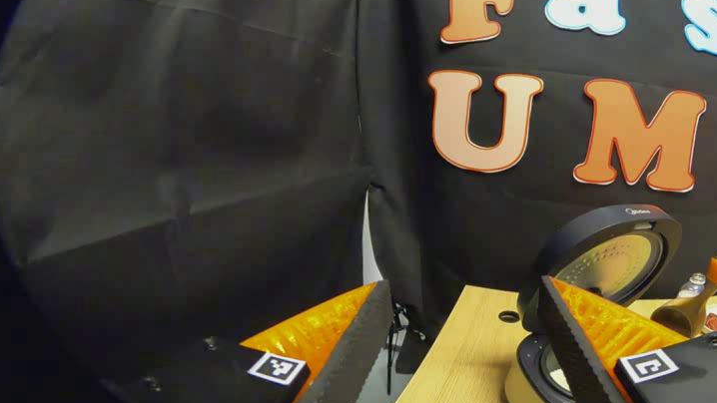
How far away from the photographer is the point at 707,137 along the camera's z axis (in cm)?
40.9

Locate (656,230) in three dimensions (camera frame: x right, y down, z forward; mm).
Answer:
(352, 63, 264)

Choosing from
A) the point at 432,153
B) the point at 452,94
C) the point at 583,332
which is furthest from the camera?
the point at 432,153

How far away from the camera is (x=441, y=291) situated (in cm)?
111.5

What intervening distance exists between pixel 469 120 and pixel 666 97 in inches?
21.72

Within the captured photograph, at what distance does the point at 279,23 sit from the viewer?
63.1 cm

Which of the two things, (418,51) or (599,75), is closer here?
(599,75)

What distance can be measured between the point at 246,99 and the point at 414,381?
0.688 metres

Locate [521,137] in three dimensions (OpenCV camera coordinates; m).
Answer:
(0.417, -0.184, 0.728)

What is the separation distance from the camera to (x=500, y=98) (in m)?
0.736

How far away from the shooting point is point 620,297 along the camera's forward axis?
366 millimetres

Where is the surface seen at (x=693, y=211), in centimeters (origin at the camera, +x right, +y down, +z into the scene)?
(81.9, 8.5, 47.6)

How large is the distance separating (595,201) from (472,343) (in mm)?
504

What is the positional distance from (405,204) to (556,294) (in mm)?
933

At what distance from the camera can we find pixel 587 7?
512 mm

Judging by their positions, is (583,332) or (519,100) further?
(519,100)

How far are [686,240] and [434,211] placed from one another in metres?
0.777

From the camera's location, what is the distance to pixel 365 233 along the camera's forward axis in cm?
112.5

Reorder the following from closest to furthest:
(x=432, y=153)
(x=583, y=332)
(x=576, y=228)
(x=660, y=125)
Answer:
(x=583, y=332), (x=576, y=228), (x=660, y=125), (x=432, y=153)

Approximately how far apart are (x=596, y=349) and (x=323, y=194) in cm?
79.8

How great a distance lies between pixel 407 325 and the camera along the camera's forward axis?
1.336 metres

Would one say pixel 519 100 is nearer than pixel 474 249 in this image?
Yes

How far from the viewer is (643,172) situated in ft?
1.791
